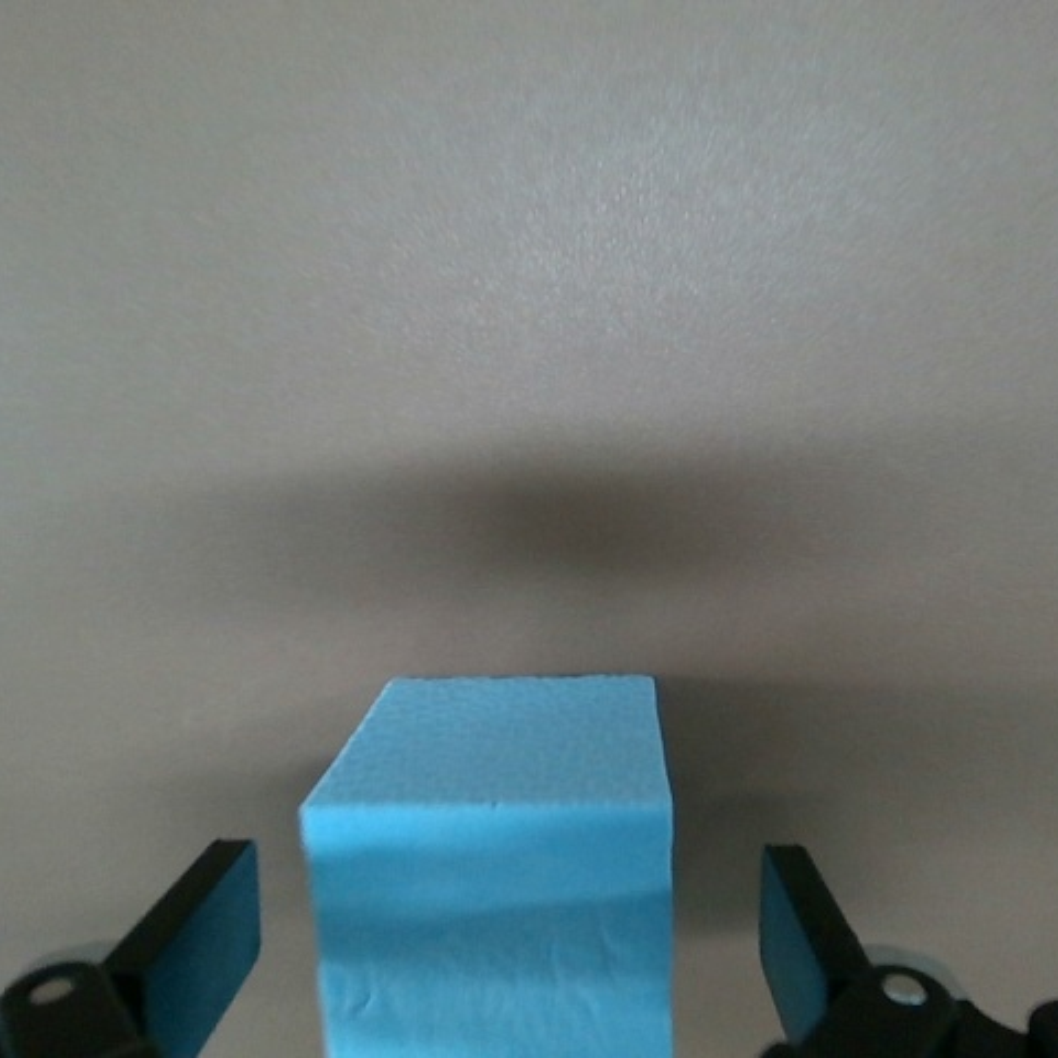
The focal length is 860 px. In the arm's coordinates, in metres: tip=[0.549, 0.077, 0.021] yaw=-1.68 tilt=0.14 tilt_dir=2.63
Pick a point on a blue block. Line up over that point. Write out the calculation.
Blue block: at (494, 884)
Spot straight below the gripper: (513, 861)
Gap right in the picture ~ 0.002 m
Gap up in the picture ~ 0.018 m, after correcting for the viewing angle (in raw pixels, the point is below the landing spot)
Picture right, in the arm's axes = (cos(yaw), sin(yaw)) = (cos(-1.68), sin(-1.68)) = (-0.109, -0.994)
Picture up, in the arm's axes = (-sin(yaw), cos(yaw)) = (0.994, -0.109)
Move = gap right * picture right + gap up * picture up = 0.002 * (-0.109, -0.994) + 0.018 * (0.994, -0.109) = (0.018, -0.004) m
Goal = tip + move = (0.549, 0.077) + (0.018, -0.004) = (0.567, 0.073) m
Length of the move = sqrt(0.018**2 + (-0.004)**2) = 0.018 m
Lined up to begin with (within 0.02 m)? 0.018 < 0.02, so yes
